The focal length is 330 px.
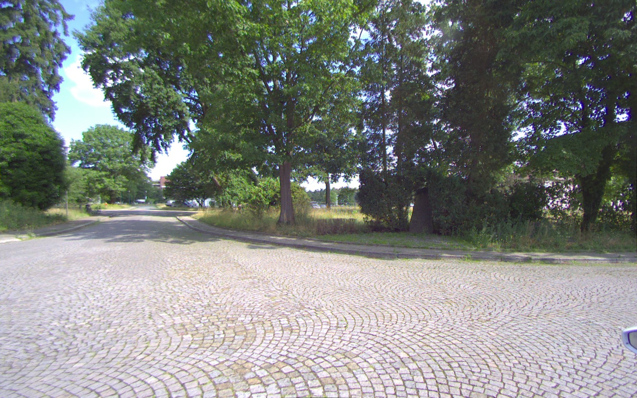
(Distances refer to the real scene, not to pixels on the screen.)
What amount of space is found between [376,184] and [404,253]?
20.9 feet

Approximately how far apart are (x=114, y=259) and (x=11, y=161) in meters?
16.7

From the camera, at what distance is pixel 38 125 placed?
19667 mm

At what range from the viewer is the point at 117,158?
2825 inches

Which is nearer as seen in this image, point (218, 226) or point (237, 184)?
point (218, 226)

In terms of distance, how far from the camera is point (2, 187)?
18.1 meters

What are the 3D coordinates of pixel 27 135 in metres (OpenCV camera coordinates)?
(-17.06, -3.68, 19.01)

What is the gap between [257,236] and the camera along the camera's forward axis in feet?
46.2

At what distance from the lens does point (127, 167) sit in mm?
73293

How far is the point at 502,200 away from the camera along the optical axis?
14471mm

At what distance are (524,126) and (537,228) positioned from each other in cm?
808

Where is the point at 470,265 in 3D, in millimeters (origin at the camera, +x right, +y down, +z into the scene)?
(3792, 1569, 8295)

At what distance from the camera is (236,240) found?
42.1ft

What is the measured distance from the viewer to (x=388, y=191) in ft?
53.8

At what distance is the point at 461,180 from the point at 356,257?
1041 centimetres

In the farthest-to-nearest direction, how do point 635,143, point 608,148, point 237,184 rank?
point 237,184
point 608,148
point 635,143

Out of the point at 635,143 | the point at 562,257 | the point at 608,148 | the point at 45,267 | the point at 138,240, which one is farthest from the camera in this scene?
the point at 608,148

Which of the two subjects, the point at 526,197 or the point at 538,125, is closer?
the point at 526,197

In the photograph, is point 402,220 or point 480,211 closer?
point 480,211

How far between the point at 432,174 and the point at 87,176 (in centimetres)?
7567

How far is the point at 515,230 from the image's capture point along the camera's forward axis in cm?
1240

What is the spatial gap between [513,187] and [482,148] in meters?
2.72

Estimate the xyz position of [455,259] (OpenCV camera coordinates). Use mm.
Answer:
(3876, 1617, 9402)
